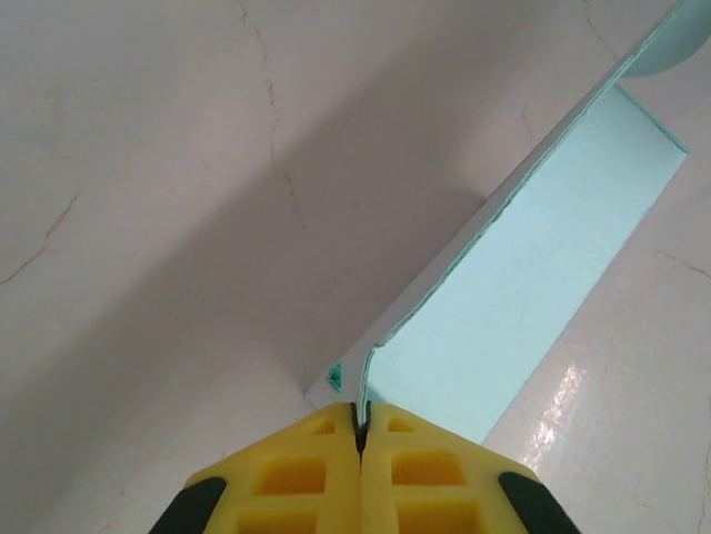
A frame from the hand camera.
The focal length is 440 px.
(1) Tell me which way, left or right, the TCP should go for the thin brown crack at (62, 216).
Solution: left
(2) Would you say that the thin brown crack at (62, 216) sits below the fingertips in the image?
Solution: no
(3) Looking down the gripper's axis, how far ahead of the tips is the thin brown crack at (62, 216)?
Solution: 13.5 cm
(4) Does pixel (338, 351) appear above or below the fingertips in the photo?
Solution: above
